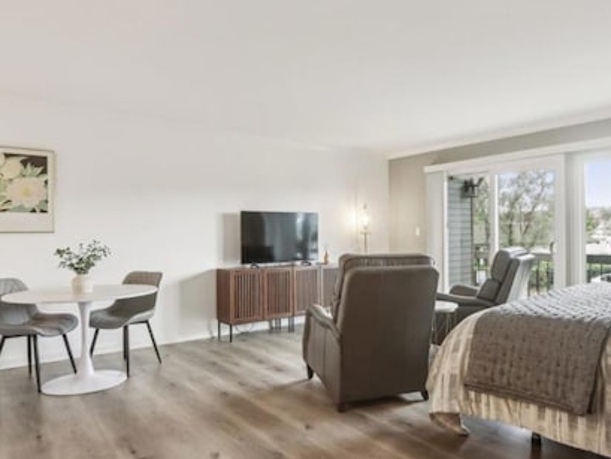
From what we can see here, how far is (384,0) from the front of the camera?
2487 millimetres

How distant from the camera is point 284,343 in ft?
16.6

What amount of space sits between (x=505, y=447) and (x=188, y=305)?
371 cm

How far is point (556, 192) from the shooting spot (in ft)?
16.1

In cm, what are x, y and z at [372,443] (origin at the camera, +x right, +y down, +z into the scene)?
(37, 117, 255)

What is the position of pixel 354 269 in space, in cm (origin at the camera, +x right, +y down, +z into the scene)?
(31, 25, 287)

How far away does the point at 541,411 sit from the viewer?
2189mm

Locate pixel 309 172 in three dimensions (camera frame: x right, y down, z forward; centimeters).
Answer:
(8, -74, 628)

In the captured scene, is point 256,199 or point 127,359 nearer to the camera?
point 127,359

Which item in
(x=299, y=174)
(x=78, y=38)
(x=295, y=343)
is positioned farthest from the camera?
(x=299, y=174)

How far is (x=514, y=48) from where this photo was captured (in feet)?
10.0

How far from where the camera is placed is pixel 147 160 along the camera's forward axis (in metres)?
5.08

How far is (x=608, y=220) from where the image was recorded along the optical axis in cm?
464

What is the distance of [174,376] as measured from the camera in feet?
12.9

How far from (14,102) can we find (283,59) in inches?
105

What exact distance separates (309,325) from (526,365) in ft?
5.78

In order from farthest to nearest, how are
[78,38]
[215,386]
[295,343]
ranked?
[295,343] > [215,386] > [78,38]

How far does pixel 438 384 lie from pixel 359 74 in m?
2.30

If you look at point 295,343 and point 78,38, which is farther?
point 295,343

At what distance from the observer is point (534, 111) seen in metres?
4.55

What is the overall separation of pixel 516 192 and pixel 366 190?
7.00 ft

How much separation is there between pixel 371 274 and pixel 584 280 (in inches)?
123

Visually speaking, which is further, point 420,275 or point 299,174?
point 299,174
